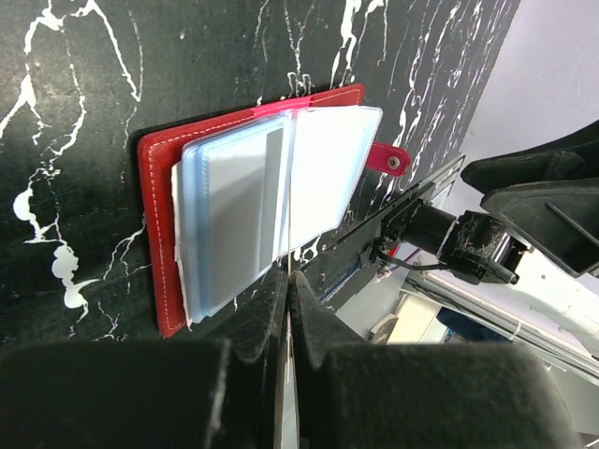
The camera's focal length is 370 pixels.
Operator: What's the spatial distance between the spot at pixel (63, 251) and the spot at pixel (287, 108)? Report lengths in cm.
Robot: 11.8
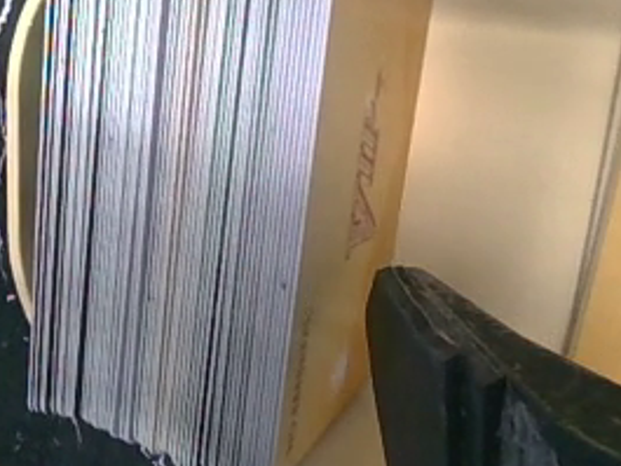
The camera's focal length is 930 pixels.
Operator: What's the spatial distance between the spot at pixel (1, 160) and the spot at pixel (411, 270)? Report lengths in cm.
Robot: 12.3
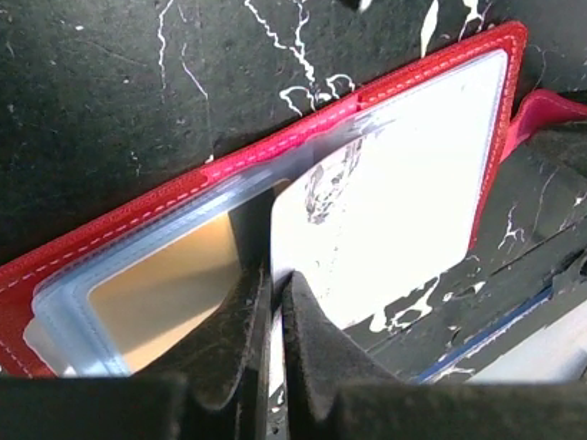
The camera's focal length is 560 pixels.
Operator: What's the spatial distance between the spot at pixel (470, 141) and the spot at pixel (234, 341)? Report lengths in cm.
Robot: 11.3
